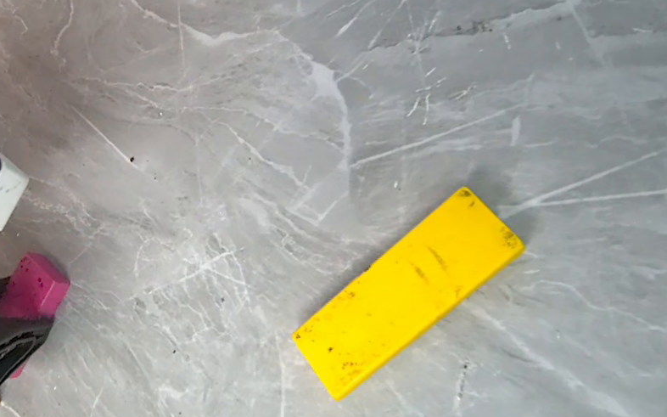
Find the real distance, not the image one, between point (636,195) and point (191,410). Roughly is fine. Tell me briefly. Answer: Measured in 3D, the distance from point (636,195) to point (191,410) is 8 inches.
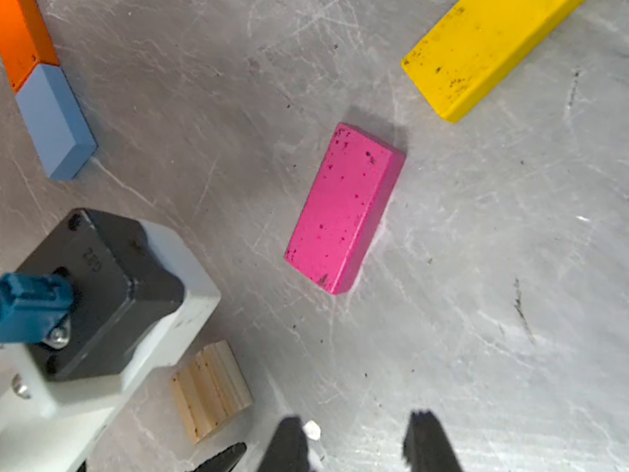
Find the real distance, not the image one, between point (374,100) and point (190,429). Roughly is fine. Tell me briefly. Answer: Measured in 3D, the distance from point (374,100) to point (190,429) is 6 inches.
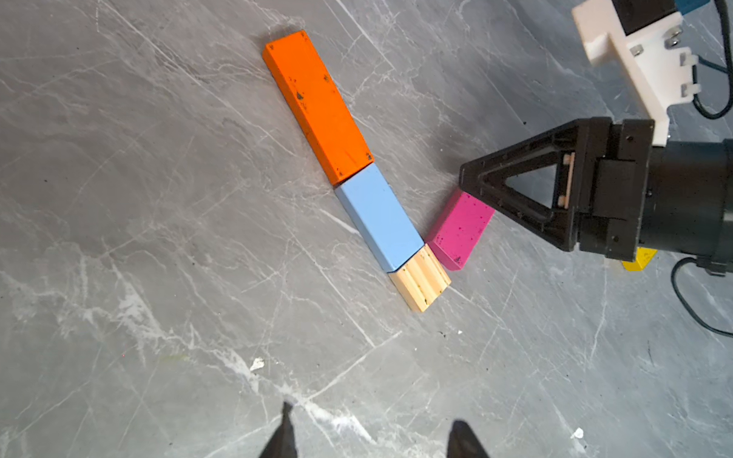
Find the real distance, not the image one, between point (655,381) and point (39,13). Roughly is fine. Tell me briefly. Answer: Measured in 3D, the distance from point (655,381) to point (39,13) is 20 inches.
